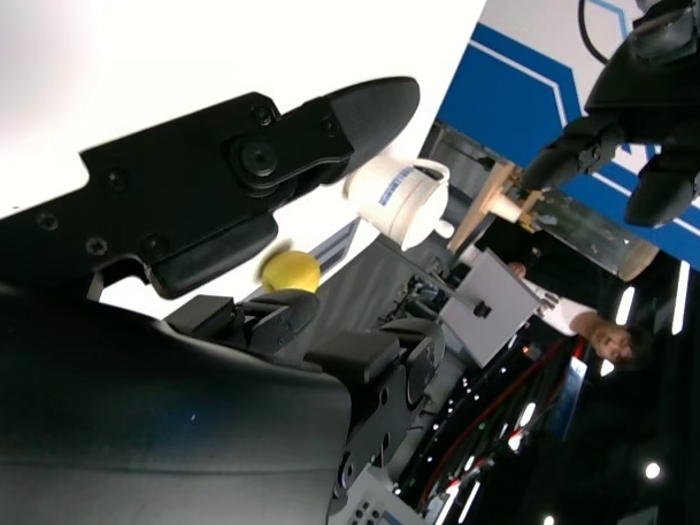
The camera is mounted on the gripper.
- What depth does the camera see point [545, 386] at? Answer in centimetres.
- ~377.9 centimetres.
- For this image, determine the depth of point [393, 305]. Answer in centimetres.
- ~452.5 centimetres.
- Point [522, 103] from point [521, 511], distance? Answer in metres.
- ~3.140 metres.
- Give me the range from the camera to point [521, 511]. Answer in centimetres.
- ~321.9 centimetres.
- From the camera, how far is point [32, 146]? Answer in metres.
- ~0.196 metres.
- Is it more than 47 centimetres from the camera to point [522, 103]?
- Yes.
